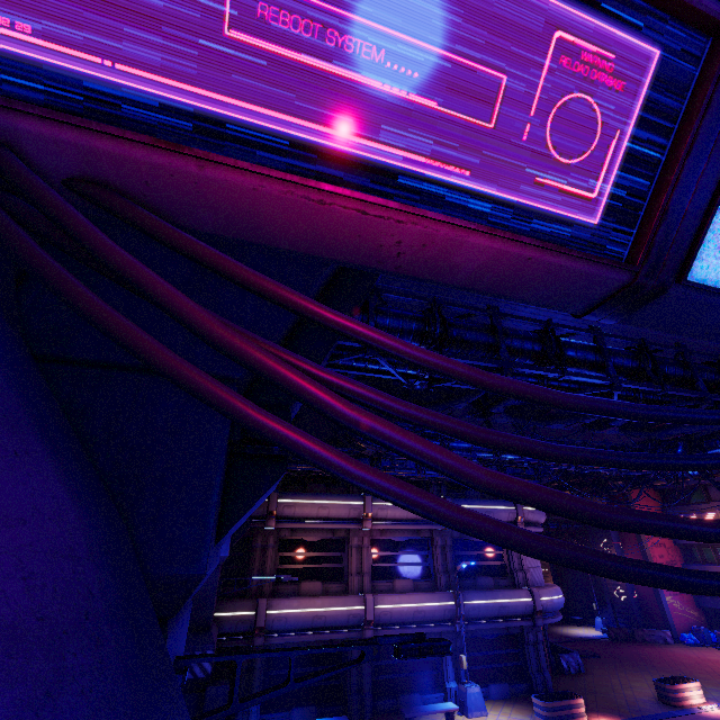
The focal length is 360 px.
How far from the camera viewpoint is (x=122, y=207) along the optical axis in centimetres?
181

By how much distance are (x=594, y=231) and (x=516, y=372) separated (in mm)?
4964

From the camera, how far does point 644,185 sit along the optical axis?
2361mm

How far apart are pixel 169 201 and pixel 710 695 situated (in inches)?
1219

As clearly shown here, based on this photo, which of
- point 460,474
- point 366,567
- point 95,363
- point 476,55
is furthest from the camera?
point 366,567

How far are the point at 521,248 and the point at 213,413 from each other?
3082 mm

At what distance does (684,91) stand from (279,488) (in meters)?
20.2

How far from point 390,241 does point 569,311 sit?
164 centimetres

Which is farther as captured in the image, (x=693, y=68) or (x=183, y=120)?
(x=693, y=68)

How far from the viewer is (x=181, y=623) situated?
3.96 meters

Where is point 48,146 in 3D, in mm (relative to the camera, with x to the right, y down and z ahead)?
(-1438, -985, 1664)

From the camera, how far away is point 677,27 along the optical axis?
2.10m

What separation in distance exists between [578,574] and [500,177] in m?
47.5

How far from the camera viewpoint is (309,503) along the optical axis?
18719mm

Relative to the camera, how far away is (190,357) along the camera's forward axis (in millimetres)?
3791

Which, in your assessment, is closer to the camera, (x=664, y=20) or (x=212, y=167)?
(x=212, y=167)

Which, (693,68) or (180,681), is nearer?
(693,68)

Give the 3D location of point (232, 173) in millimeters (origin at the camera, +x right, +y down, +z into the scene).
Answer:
(-640, -934, 1806)

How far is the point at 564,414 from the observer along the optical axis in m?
15.7

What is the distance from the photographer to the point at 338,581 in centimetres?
1864

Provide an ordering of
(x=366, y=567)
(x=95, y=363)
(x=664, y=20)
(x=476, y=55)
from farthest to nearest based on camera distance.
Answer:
1. (x=366, y=567)
2. (x=95, y=363)
3. (x=664, y=20)
4. (x=476, y=55)

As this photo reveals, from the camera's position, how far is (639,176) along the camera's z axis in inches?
91.9

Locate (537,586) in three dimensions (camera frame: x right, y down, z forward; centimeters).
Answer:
(1057, 1352, 2147)
